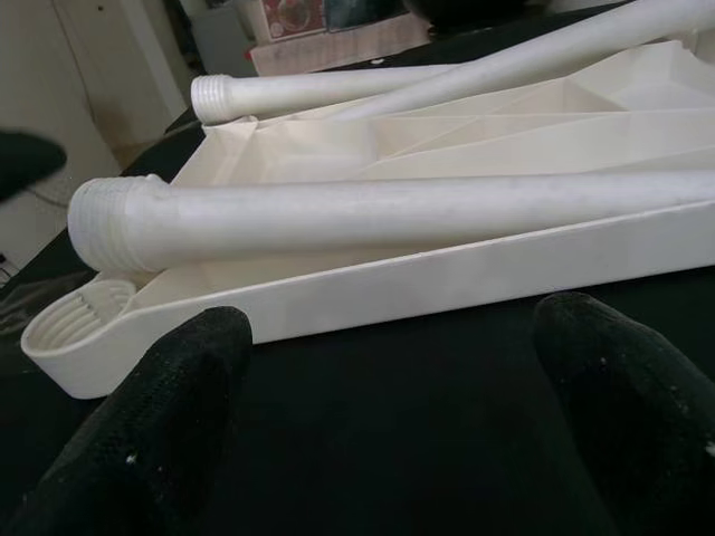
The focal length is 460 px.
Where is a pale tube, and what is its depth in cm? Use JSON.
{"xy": [132, 223], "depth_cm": 21.0}
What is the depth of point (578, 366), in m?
0.082
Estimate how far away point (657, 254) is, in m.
0.205
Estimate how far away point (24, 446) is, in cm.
20.7
